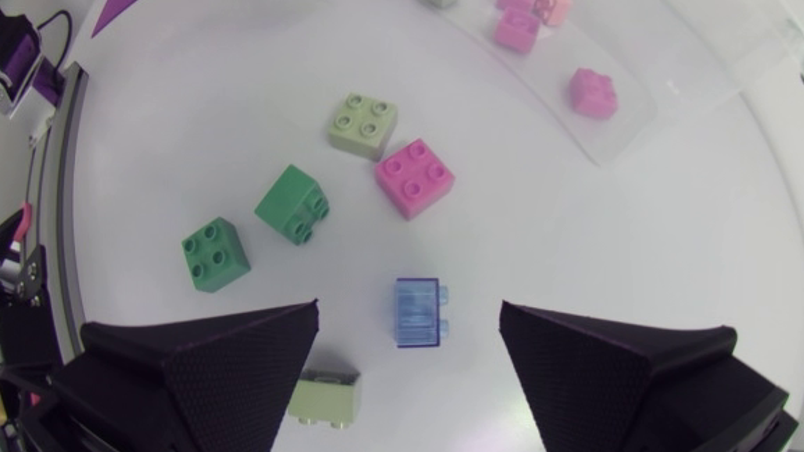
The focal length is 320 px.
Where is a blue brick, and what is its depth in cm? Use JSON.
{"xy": [419, 313], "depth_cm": 13.9}
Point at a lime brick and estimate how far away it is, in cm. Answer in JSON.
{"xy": [324, 399], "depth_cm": 12.3}
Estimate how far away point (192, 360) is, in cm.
4.3
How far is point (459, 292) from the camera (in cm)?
17.1
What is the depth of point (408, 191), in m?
0.162
